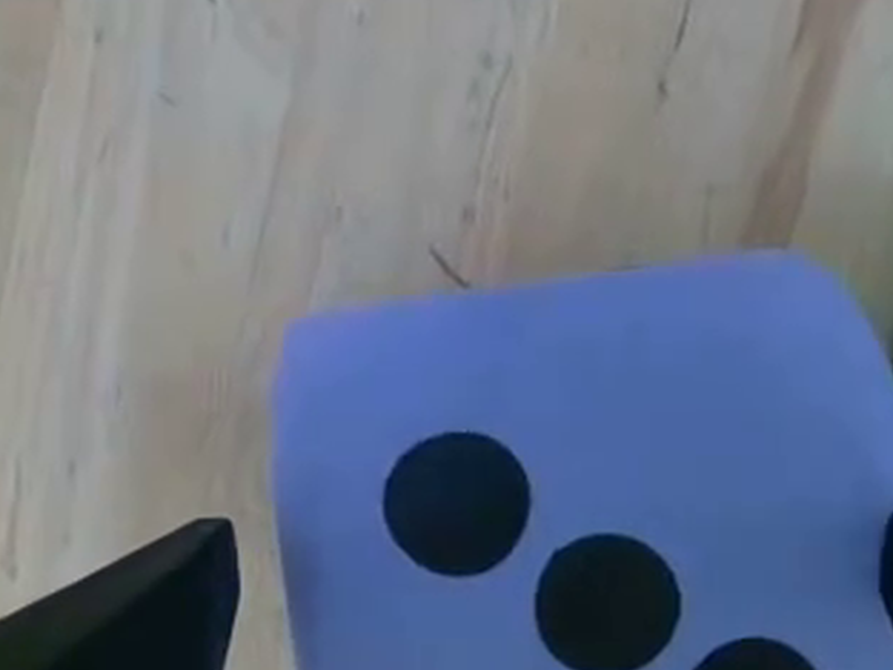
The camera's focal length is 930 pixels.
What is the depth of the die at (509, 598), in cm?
11.0
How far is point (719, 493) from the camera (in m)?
0.109
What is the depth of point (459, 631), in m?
0.109
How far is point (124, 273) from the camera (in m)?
0.181
